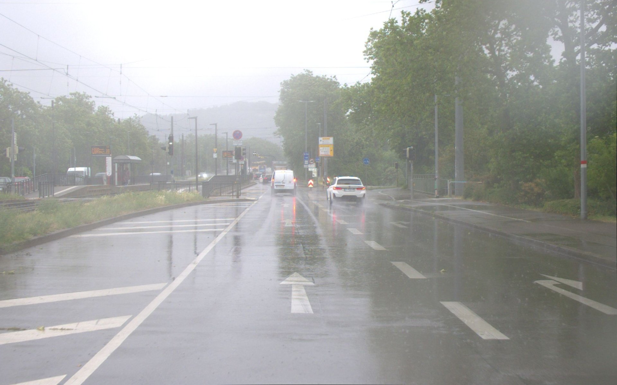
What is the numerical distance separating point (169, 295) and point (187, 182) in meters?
46.2

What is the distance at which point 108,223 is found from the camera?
29.6 meters

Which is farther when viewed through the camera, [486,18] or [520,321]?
[486,18]

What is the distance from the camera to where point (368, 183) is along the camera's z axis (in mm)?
54474

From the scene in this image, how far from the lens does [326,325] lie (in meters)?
11.2

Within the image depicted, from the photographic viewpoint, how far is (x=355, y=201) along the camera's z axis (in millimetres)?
54532

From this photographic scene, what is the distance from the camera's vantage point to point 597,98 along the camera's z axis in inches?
1422

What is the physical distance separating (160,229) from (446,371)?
19.5 m

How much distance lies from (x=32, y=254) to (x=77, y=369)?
11472mm

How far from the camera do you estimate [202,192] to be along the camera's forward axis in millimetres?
52380

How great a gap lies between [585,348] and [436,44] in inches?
1147

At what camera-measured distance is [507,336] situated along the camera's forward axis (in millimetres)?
10619

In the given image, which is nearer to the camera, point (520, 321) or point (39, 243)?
point (520, 321)

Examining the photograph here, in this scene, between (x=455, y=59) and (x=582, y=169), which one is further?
(x=455, y=59)

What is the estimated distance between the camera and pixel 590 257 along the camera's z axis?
20.4 meters

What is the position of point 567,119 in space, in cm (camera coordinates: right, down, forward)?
(1077, -284, 4551)

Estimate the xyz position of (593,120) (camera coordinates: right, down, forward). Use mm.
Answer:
(8461, -2003, 32498)

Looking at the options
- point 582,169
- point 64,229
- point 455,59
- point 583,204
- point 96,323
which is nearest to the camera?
point 96,323

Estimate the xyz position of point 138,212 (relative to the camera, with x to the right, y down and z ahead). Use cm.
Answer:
(-530, 74, 3463)

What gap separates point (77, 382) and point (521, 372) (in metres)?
3.37

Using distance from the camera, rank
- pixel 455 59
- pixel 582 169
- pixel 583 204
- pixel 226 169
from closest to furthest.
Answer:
pixel 583 204 → pixel 582 169 → pixel 455 59 → pixel 226 169

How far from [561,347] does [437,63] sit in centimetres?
3678

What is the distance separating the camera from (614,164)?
111 feet
